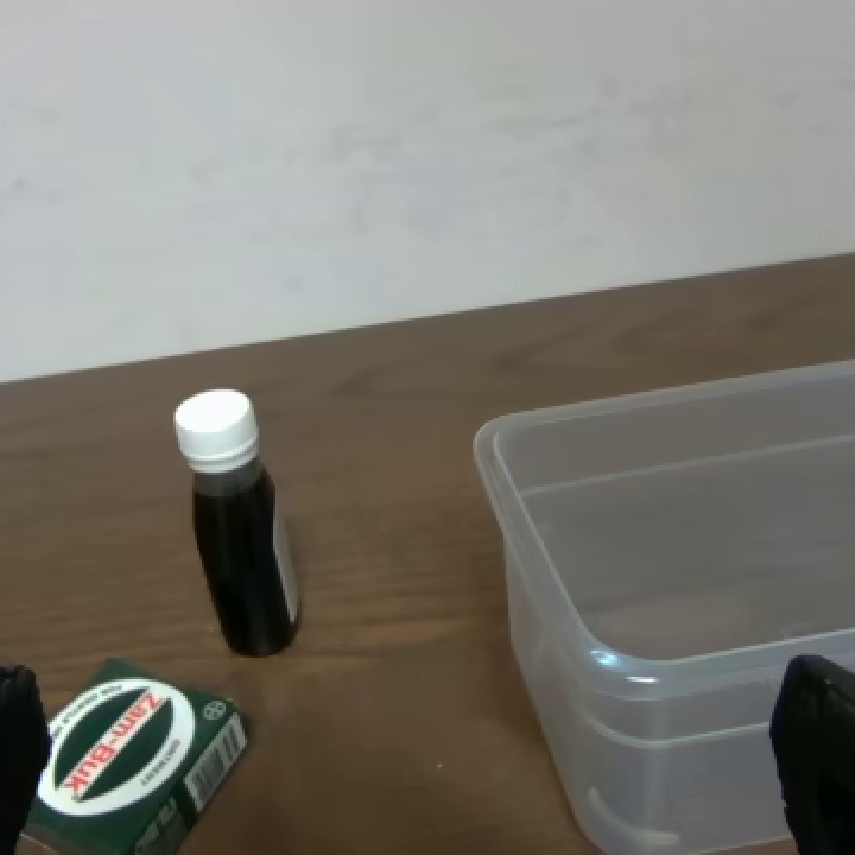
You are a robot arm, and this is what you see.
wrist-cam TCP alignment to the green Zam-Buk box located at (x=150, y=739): 86 millimeters left, 152 millimeters down.
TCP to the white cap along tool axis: 199 millimeters.
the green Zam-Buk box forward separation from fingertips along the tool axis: 130 millimeters.
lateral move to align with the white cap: 68 millimeters left.
